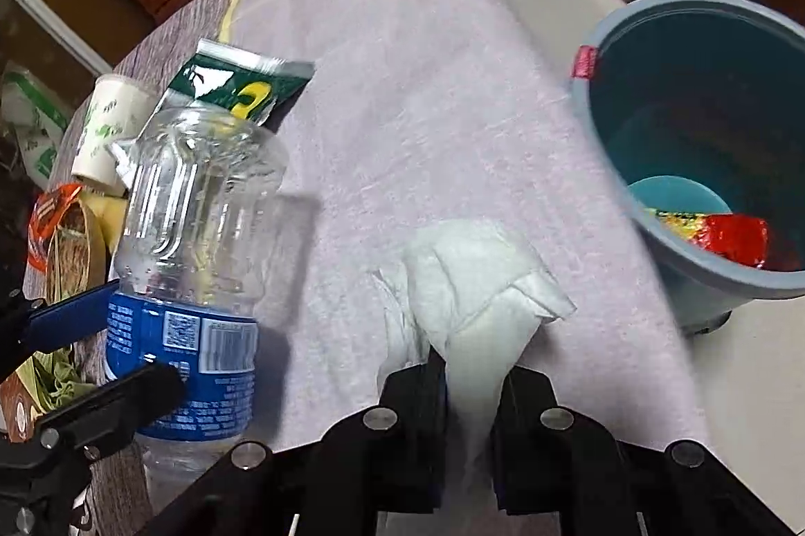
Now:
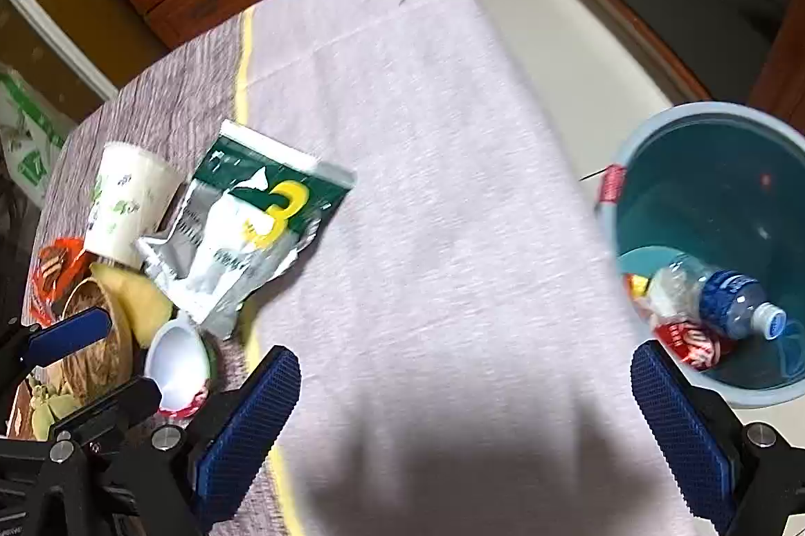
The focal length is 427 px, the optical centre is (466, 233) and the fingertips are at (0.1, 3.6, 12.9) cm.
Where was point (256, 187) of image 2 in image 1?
[224, 91]
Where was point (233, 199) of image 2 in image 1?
[202, 103]
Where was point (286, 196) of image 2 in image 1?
[251, 95]
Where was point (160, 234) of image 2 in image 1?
[133, 138]
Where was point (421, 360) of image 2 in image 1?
[363, 217]
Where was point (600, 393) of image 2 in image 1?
[563, 237]
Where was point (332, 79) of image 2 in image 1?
[305, 2]
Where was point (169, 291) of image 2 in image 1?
[135, 188]
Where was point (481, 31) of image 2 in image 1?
out of view
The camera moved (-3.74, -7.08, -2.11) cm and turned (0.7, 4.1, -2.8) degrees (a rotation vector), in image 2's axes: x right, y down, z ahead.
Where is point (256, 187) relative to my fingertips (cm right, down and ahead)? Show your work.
Same point in image 1: (224, 91)
Lens distortion: too large to triangulate
Estimated depth ≈ 24.5 cm
Right of the camera ≈ -13.3 cm
Down from the camera ≈ -2.9 cm
From the fingertips = (right, down, depth) - fingertips = (-13.3, -2.9, 24.5) - (0.1, 3.6, 12.9) = (-13.4, -6.5, 11.6) cm
Between the fingers? no
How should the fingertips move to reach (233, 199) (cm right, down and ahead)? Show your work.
Same point in image 1: (202, 103)
Lens distortion: too large to triangulate
Estimated depth ≈ 23.9 cm
Right of the camera ≈ -14.6 cm
Down from the camera ≈ -2.1 cm
From the fingertips = (right, down, depth) - fingertips = (-14.6, -2.1, 23.9) - (0.1, 3.6, 12.9) = (-14.7, -5.7, 11.0) cm
Between the fingers? no
